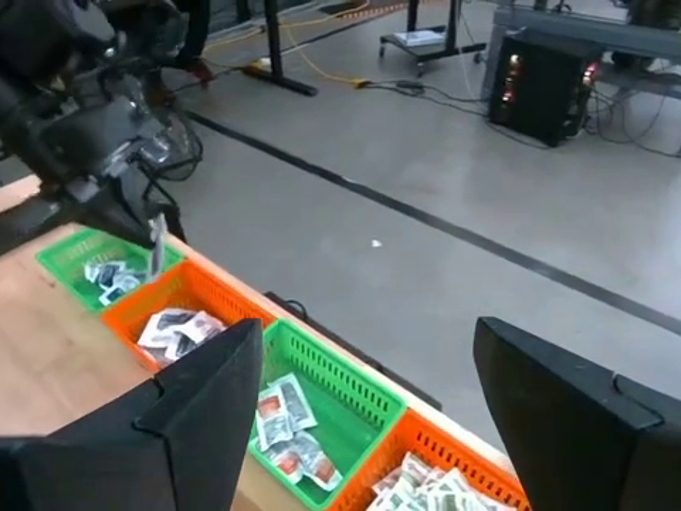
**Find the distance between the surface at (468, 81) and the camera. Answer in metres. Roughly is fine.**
3.18 metres

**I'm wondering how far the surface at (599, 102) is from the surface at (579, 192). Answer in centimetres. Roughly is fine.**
89 centimetres

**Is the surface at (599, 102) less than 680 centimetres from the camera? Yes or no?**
yes

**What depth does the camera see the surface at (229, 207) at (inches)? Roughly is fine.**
84 inches

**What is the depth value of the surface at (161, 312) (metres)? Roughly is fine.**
0.50 metres

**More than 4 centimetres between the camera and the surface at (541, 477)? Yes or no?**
yes

